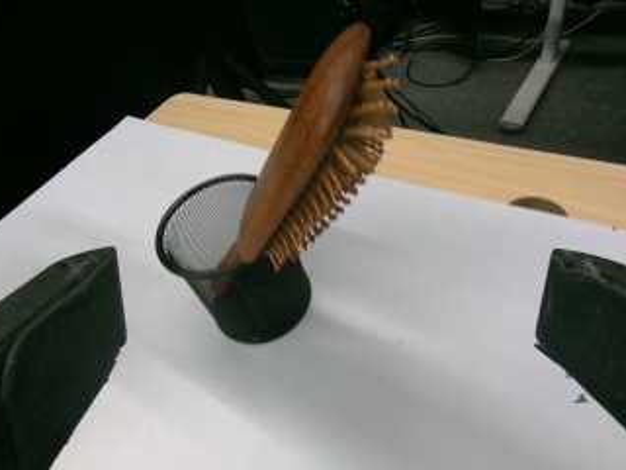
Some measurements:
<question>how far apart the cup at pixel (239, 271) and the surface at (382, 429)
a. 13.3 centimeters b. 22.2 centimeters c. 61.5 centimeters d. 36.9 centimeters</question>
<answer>a</answer>
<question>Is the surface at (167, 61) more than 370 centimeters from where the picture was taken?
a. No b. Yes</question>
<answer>a</answer>
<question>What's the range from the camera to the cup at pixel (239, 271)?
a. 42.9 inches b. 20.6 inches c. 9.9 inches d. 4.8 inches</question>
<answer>c</answer>
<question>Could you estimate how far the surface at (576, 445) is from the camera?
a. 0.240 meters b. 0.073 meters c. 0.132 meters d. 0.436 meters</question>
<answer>a</answer>
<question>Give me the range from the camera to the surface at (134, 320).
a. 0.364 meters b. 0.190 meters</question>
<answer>a</answer>
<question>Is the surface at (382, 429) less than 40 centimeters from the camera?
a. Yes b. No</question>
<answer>a</answer>
